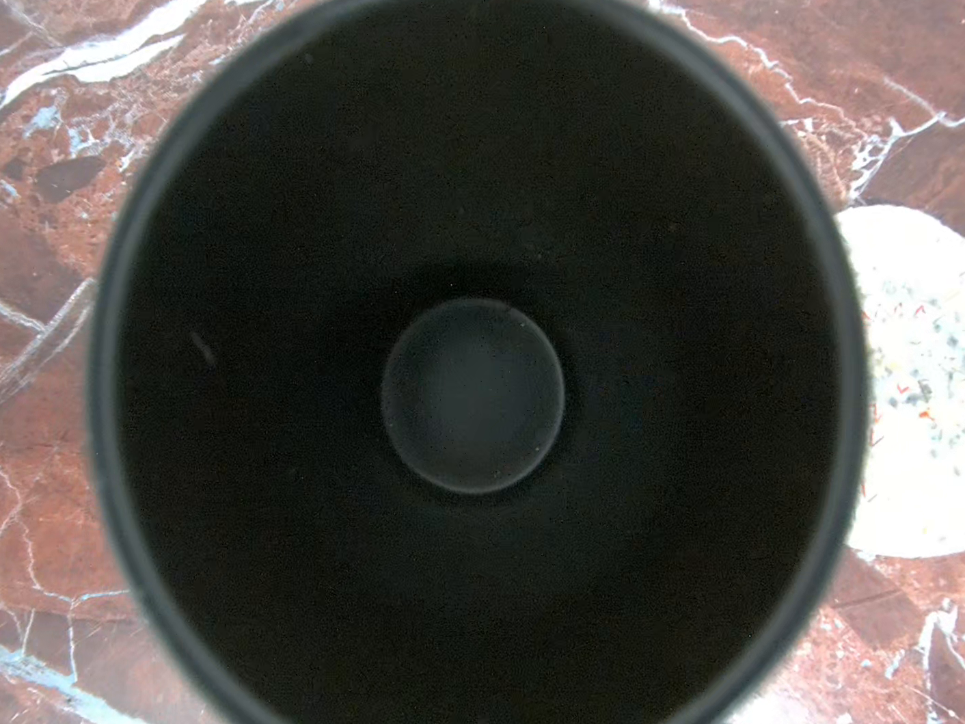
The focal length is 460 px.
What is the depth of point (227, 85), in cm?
5.8
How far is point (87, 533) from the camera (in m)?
0.165
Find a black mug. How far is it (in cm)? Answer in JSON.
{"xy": [478, 374], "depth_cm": 14.3}
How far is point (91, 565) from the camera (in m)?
0.164
